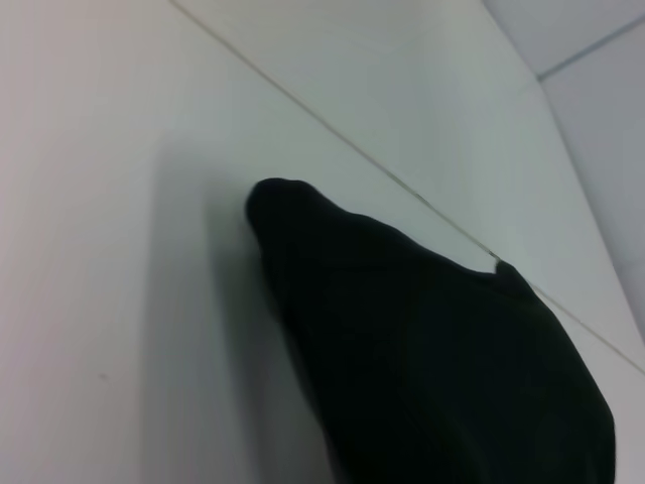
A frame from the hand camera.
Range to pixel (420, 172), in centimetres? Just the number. 42.9
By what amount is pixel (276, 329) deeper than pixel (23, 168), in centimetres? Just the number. 5.7
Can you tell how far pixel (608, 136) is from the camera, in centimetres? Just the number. 90.3
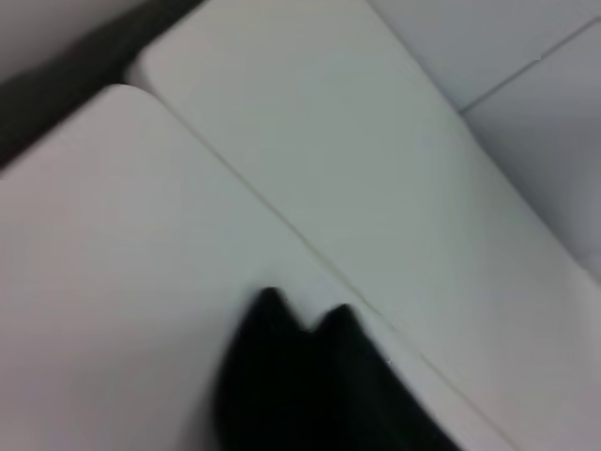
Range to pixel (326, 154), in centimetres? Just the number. 49.0
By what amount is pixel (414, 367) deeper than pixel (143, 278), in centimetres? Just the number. 14.5
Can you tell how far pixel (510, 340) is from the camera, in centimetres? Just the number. 58.1
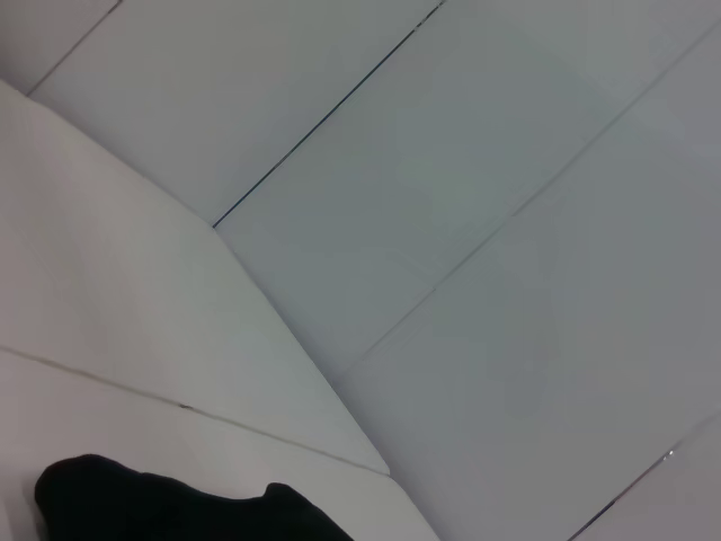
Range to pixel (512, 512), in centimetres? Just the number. 83.9
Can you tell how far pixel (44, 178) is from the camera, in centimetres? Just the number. 68.2
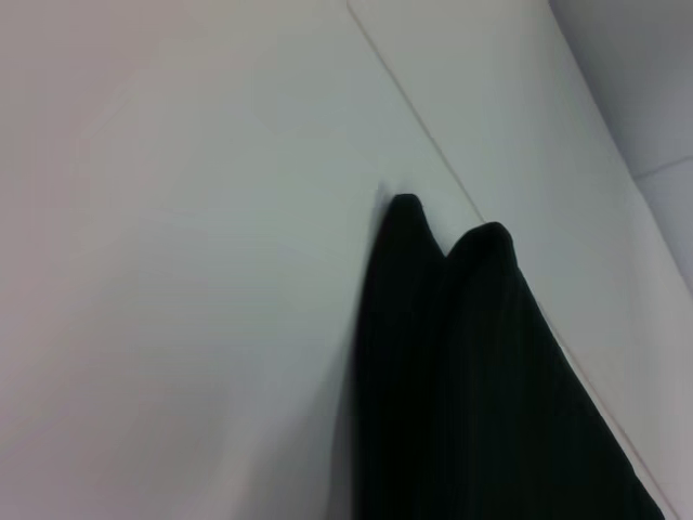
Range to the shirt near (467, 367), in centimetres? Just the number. 27.2
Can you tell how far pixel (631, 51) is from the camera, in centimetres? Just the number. 87.6
